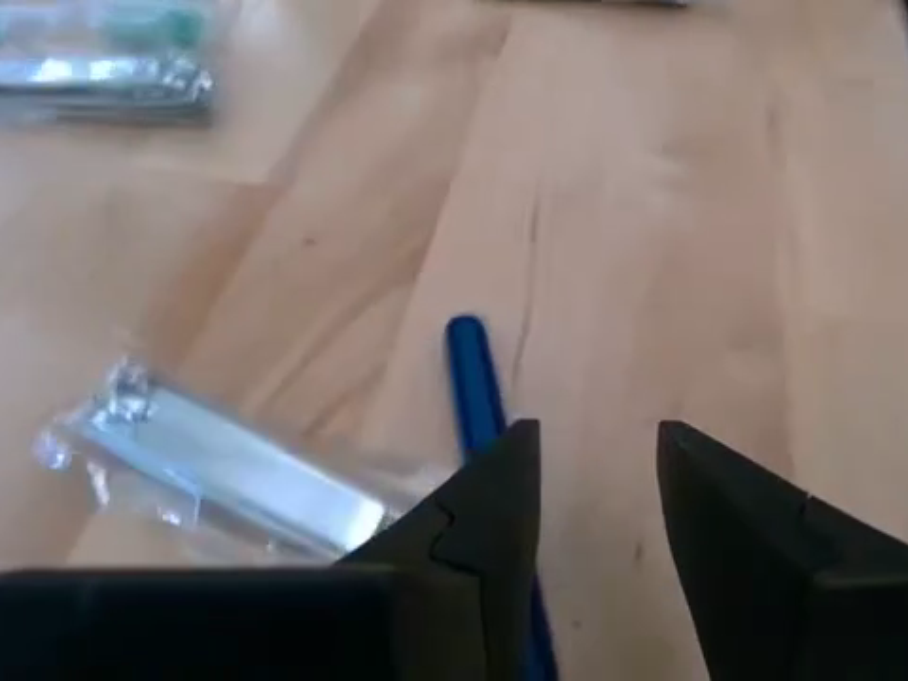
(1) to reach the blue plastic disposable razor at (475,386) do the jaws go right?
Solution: no
